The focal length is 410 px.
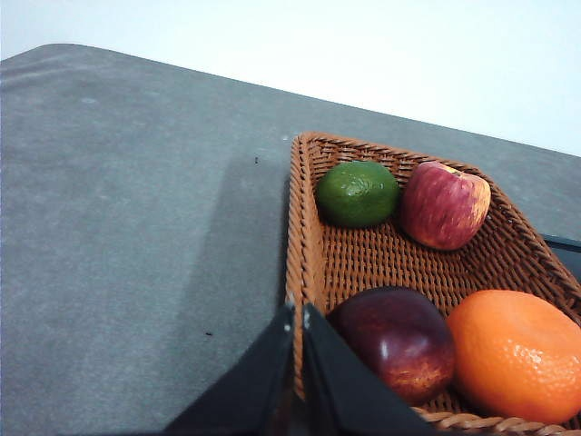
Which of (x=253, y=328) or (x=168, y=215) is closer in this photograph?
(x=253, y=328)

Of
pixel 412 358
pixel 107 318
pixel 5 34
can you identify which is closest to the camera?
pixel 412 358

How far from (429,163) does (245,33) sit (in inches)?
17.08

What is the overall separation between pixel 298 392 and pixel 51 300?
170mm

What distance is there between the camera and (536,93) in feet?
2.310

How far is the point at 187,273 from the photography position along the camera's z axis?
294 millimetres

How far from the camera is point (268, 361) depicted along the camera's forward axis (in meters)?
0.091

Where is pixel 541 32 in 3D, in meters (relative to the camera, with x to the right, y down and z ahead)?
(0.376, -0.291, 0.649)

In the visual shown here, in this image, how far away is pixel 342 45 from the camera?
2.184 feet

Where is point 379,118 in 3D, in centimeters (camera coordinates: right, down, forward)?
(13.2, -16.9, 70.4)

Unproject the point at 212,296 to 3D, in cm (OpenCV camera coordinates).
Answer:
(-6.1, 5.4, 28.2)

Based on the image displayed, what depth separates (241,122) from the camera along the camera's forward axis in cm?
55.2

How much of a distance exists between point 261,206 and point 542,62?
57.1 cm

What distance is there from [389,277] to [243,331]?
4.95 inches

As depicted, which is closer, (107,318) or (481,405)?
(481,405)

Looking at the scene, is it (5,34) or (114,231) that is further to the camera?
(5,34)

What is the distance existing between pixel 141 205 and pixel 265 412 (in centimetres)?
30.6

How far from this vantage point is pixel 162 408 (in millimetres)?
211

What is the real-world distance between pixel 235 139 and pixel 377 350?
0.366 metres

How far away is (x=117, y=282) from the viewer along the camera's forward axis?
273mm

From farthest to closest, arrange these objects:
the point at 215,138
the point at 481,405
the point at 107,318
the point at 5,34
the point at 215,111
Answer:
the point at 5,34 → the point at 215,111 → the point at 215,138 → the point at 107,318 → the point at 481,405

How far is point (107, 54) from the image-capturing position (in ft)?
2.165

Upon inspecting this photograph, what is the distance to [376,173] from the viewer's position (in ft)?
1.149
